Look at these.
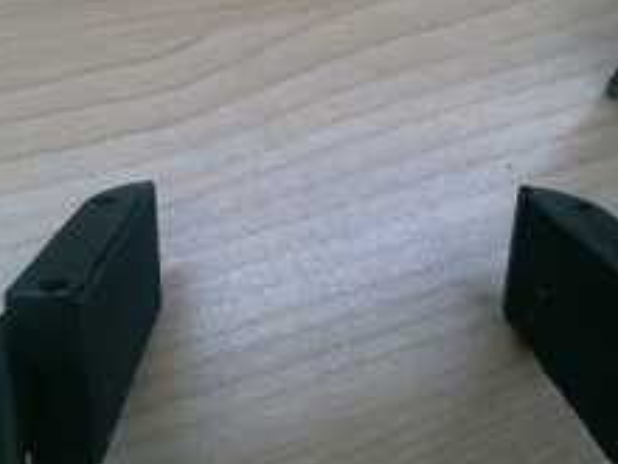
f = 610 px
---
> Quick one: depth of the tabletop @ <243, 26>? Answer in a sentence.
I'd say 5.4 inches.
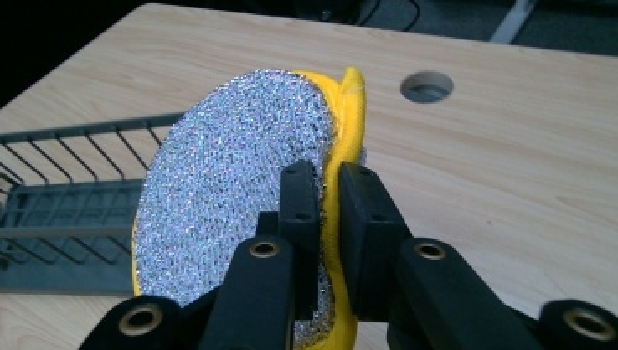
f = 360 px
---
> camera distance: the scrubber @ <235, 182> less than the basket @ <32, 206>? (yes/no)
Yes
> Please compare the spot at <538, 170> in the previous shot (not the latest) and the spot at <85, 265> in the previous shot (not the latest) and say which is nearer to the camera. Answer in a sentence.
Pretty sure it's the spot at <85, 265> in the previous shot (not the latest).
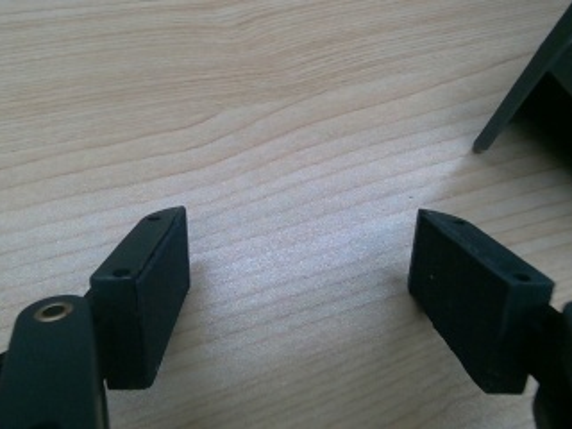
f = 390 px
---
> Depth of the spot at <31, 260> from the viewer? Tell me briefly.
Around 4.2 inches.
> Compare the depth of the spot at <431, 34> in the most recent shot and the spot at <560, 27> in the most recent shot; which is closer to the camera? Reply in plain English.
The spot at <560, 27> in the most recent shot, I think.
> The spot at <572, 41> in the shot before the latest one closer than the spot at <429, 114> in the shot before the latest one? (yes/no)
No
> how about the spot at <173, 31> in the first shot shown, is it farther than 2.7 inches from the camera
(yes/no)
Yes
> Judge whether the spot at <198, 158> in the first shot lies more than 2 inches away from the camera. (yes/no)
Yes
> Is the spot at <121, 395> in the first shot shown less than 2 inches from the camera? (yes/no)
No
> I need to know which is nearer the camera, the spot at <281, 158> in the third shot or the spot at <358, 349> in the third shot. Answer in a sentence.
The spot at <358, 349> in the third shot sits closer.
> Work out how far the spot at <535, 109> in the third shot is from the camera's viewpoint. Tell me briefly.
About 5.8 inches.
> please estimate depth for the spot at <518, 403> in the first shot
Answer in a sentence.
Its depth is about 4.1 inches.
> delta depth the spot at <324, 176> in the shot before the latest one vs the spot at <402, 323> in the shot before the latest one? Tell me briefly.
About 1.3 inches further away.
